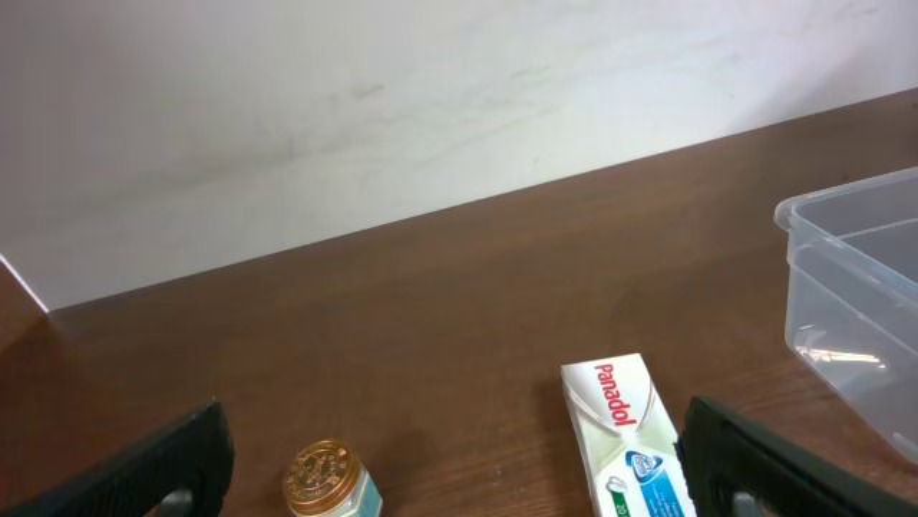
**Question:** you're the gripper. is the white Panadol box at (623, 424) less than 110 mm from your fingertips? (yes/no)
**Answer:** No

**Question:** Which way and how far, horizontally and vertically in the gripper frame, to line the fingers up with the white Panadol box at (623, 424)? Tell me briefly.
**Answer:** You'd move 88 mm right and 117 mm down.

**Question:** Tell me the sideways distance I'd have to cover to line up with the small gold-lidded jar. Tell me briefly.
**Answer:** Just about 64 mm left.

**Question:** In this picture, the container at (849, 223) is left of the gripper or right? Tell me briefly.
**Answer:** right

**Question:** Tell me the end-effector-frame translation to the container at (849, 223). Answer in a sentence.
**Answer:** The gripper should go 234 mm right, 30 mm down and 188 mm forward.

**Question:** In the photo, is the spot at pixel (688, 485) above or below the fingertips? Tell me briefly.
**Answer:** In the photo, the spot at pixel (688, 485) is below the fingertips.

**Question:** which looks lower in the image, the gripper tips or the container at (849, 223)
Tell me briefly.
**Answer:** In the image, the gripper tips appear lower than the container at (849, 223).

